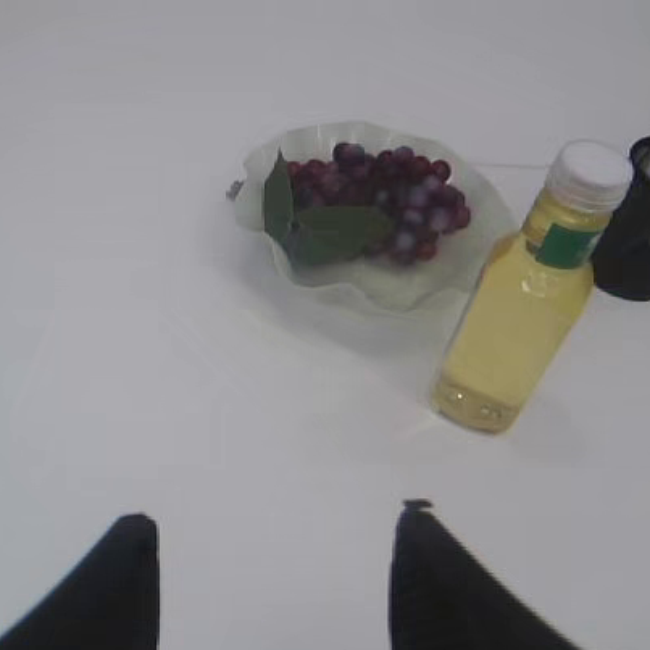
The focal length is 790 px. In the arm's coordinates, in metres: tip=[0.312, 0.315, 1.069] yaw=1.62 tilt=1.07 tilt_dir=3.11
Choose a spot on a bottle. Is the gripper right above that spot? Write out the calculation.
Bottle: pixel (531, 294)
Where the gripper would land: below the image
Error right in the image ≈ 0.177 m
Error up in the image ≈ 0.267 m
Image right, in the arm's axes = (cos(yaw), sin(yaw)) = (cos(1.62), sin(1.62)) = (-0.049, 0.999)
Image up, in the arm's axes = (-sin(yaw), cos(yaw)) = (-0.999, -0.049)
Move = error right · image right + error up · image up = 0.177 · (-0.049, 0.999) + 0.267 · (-0.999, -0.049) = (-0.275, 0.164) m
Target = tip + move = (0.312, 0.315) + (-0.275, 0.164) = (0.037, 0.479) m
Distance to move = √((-0.275)² + 0.164²) = 0.320 m
Lined up (within 0.02 m)? 0.320 ≥ 0.02, so no
